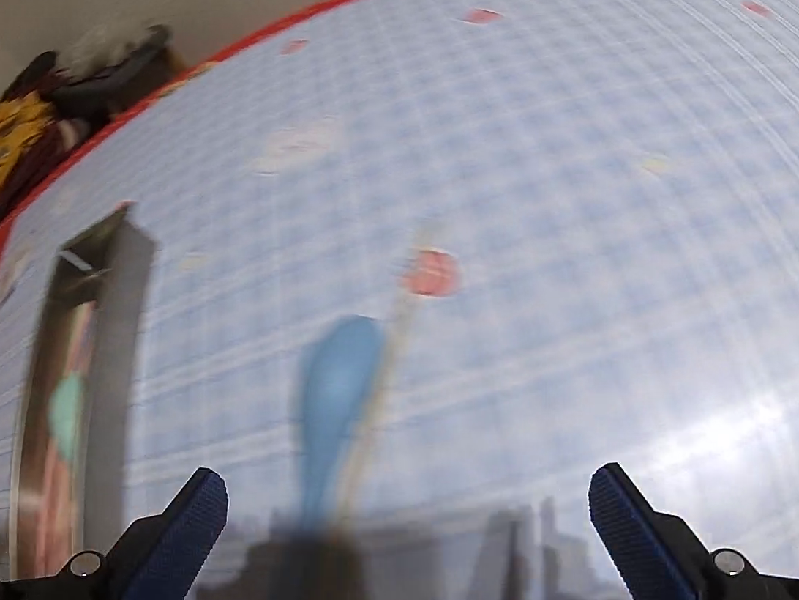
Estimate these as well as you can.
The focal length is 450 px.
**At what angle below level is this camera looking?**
57 deg

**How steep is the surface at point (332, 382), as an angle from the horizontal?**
5 deg

